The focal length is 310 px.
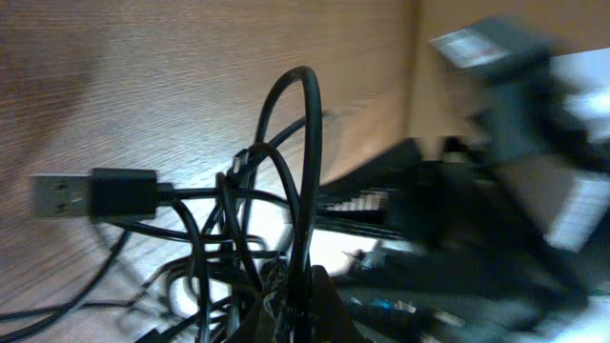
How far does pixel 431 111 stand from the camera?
806 mm

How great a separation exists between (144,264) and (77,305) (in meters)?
0.041

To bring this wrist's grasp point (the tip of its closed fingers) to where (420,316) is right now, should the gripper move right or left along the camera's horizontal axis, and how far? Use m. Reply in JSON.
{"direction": "right", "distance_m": 0.051}

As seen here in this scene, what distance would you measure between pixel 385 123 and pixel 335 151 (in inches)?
9.68

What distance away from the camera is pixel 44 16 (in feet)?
0.451

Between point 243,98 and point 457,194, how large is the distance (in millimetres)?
186

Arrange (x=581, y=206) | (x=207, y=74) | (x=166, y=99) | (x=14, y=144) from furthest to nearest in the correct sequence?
(x=207, y=74) > (x=166, y=99) > (x=14, y=144) > (x=581, y=206)

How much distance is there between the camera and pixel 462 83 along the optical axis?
0.375 feet

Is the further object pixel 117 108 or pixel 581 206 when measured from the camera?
pixel 117 108

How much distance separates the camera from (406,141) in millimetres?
166

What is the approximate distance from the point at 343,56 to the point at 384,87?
0.686 ft

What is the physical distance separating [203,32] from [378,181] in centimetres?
15.7

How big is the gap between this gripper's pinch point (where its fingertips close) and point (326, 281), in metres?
0.017

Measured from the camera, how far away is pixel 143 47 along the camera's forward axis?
0.178 meters

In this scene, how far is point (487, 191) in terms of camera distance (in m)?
0.134

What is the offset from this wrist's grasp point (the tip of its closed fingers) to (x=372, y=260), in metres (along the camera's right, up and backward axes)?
(0.028, -0.003, -0.032)

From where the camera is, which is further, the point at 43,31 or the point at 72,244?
the point at 72,244

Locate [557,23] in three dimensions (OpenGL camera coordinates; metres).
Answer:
(0.507, 0.300, -0.618)

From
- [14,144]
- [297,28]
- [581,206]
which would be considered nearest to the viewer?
[581,206]

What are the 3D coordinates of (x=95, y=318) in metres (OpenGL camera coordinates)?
(-0.126, -0.088, -0.184)

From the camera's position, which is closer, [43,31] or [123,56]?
[43,31]

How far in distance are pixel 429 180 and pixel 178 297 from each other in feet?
0.669

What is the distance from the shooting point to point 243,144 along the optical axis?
27.1 cm

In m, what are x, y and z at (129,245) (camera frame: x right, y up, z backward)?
(-0.111, -0.046, -0.194)

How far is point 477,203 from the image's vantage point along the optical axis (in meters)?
0.132

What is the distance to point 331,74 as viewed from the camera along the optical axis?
0.393 m

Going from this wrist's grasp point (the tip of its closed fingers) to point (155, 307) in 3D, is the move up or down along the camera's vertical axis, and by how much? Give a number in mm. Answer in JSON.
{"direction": "down", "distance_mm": 64}
